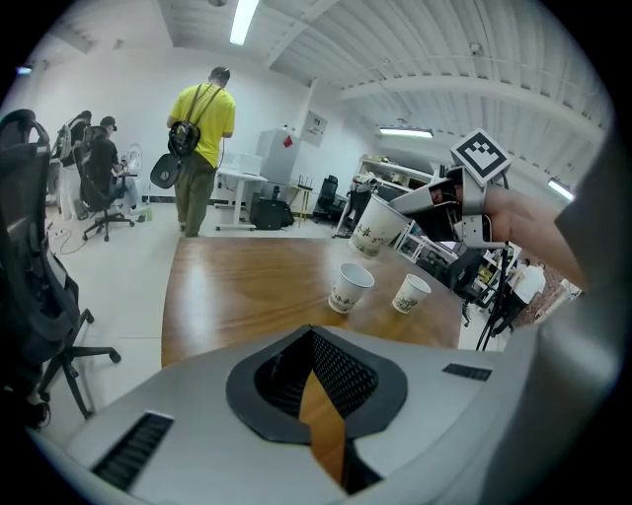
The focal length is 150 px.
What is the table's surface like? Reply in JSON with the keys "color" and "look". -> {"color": "brown", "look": "glossy wood grain"}
What's the camera depth reading for the yellow shirt @ (x=204, y=129)? A rough figure will do. -> About 3 feet
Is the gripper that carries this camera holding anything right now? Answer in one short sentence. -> No cup or other item can be seen in the grip of the gripper carrying this camera.
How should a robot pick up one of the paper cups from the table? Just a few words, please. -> Grip the sides gently, without crushing
